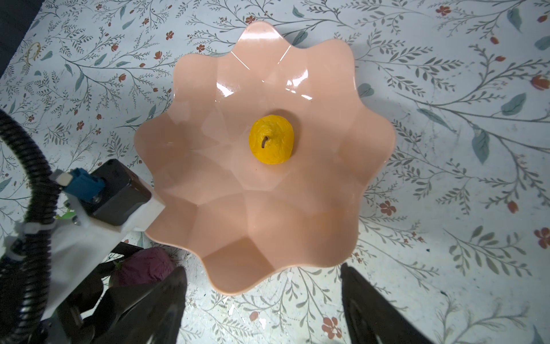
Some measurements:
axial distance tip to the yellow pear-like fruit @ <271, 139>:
13 cm
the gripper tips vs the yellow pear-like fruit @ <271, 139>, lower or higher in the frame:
Lower
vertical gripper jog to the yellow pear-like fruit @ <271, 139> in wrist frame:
Up 2 cm
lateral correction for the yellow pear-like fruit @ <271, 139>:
Right 1 cm
